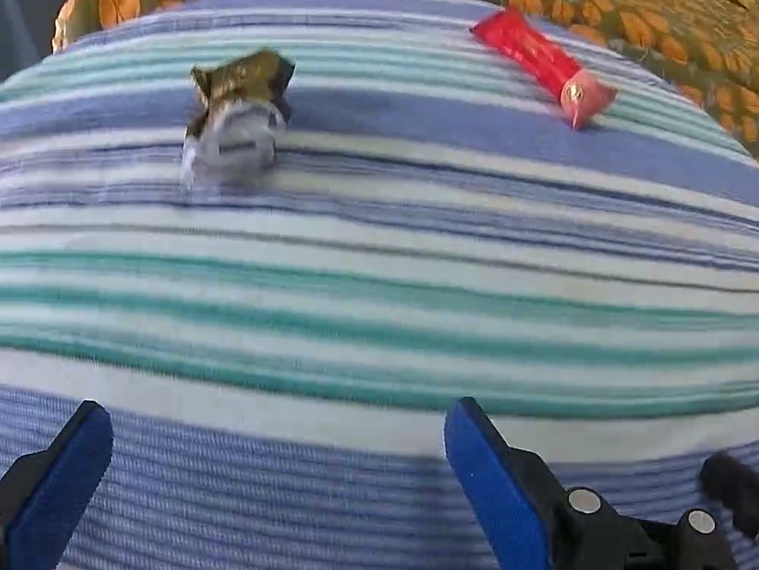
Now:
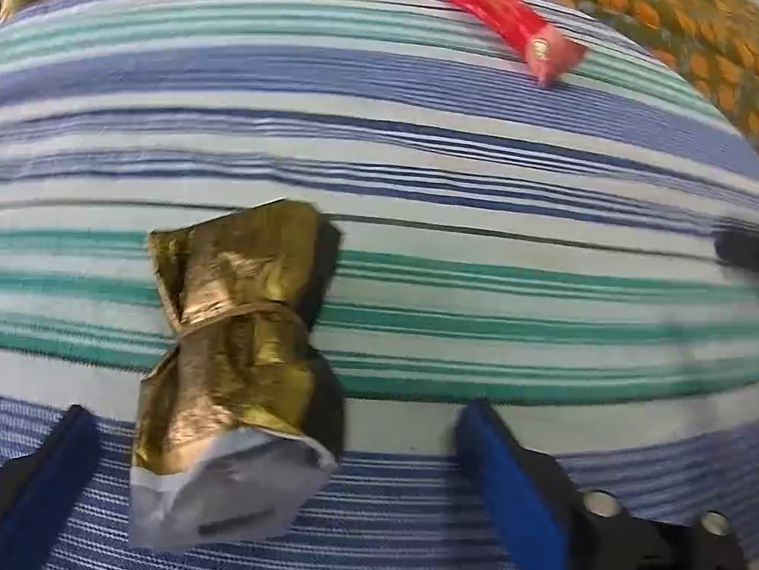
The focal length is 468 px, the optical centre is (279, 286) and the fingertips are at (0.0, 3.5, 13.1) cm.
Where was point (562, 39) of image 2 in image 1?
[595, 82]
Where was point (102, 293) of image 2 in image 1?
[186, 314]
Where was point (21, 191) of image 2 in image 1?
[96, 215]
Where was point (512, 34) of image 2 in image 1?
[548, 78]
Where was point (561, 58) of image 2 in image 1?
[593, 101]
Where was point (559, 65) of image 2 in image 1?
[592, 107]
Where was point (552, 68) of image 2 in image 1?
[584, 111]
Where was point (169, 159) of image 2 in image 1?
[240, 193]
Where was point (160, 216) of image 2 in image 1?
[233, 245]
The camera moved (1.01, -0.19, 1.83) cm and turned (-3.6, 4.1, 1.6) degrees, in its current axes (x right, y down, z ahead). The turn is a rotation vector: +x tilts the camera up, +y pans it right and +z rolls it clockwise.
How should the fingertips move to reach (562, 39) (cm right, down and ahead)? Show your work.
In image 1: (595, 82)
Lens distortion: too large to triangulate
Depth ≈ 19.3 cm
Right of the camera ≈ 15.4 cm
Down from the camera ≈ -13.4 cm
Offset = (right, down, depth) − fingertips = (15.4, -13.4, 19.3) − (0.0, 3.5, 13.1) = (15.4, -16.9, 6.2) cm
Would closing now pinch that exact spot? no
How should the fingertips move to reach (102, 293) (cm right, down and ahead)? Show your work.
In image 1: (186, 314)
Lens distortion: too large to triangulate
Depth ≈ 13.9 cm
Right of the camera ≈ -5.5 cm
Down from the camera ≈ 0.2 cm
Offset = (right, down, depth) − fingertips = (-5.5, 0.2, 13.9) − (0.0, 3.5, 13.1) = (-5.5, -3.3, 0.8) cm
Would closing now pinch that exact spot? no
